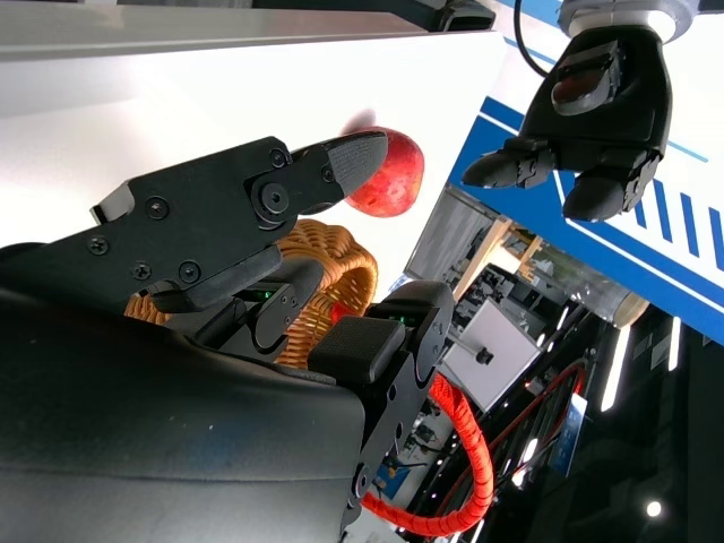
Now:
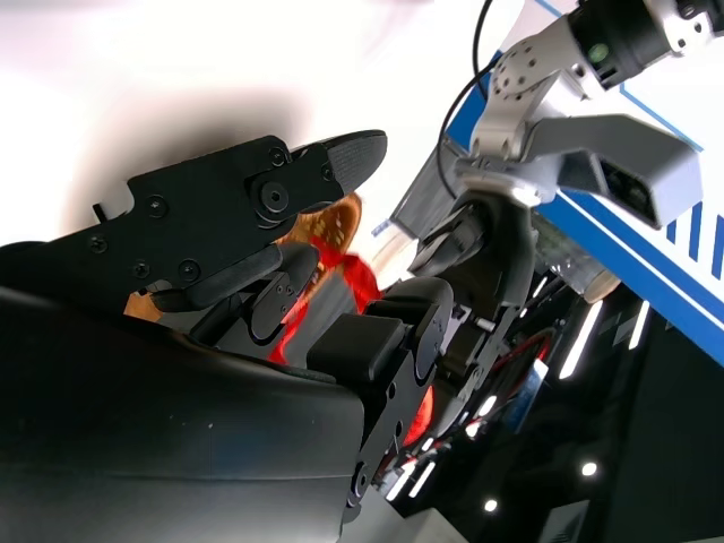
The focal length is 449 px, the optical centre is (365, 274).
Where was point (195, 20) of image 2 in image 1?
[181, 102]
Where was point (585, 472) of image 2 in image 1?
[650, 512]
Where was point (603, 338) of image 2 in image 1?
[639, 363]
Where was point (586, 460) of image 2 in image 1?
[648, 499]
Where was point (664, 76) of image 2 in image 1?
hidden
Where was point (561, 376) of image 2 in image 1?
[603, 408]
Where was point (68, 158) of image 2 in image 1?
hidden
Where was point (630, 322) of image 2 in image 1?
[664, 343]
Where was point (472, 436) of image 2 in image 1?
[519, 485]
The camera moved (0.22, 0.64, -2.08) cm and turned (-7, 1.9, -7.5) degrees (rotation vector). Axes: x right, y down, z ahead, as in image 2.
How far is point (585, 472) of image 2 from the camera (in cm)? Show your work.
In image 1: (650, 512)
Lens distortion: small
With the camera's turn undone = (650, 512) rotated by (7, -1.9, 7.5) degrees = (587, 473)
Disparity in x = 587 − 585 = 2 px, too small to triangulate
Depth by eye ≈ 302.5 cm
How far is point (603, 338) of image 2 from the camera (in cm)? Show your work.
In image 1: (639, 363)
Lens distortion: small
With the camera's turn undone = (639, 363) rotated by (7, -1.9, 7.5) degrees = (604, 339)
Disparity in x = 604 − 603 = 1 px, too small to triangulate
Depth by eye ≈ 395.1 cm
